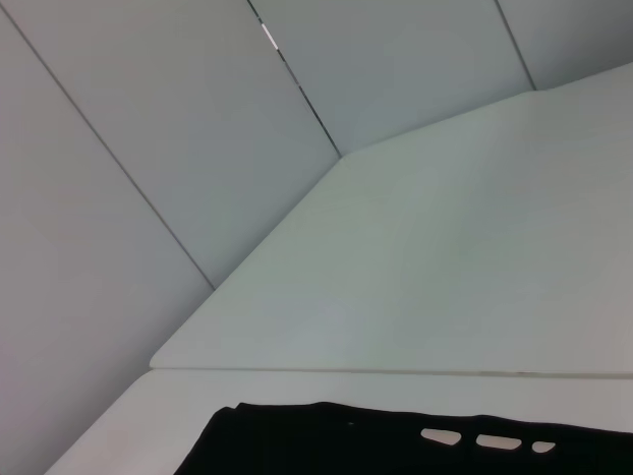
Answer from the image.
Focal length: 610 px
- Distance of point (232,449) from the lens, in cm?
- 56.8 centimetres.
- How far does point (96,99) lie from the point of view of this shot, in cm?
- 90.3 centimetres.
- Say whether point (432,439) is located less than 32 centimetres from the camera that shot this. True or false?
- False.
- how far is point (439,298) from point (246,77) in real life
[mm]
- 639 millimetres.
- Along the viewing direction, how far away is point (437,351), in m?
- 0.532 metres.
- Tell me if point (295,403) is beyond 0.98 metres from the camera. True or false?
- False.
